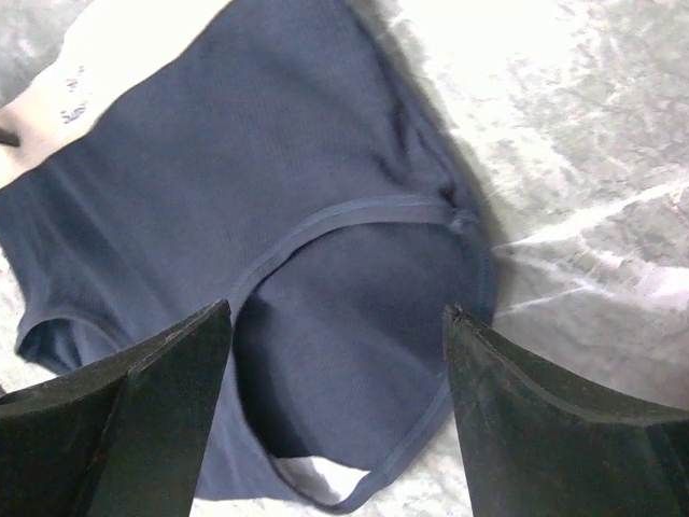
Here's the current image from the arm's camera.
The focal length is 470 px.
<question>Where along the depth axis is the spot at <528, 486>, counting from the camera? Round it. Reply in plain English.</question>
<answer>3 in or so.</answer>
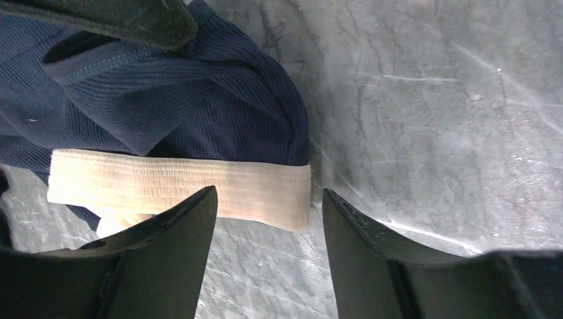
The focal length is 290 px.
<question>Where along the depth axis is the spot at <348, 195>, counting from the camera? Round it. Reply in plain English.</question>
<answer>6 in or so.</answer>
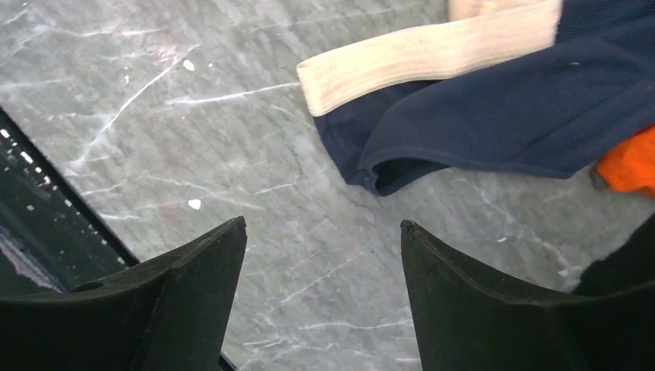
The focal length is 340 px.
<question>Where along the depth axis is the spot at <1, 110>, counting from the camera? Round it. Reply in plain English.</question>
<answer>10 in or so.</answer>
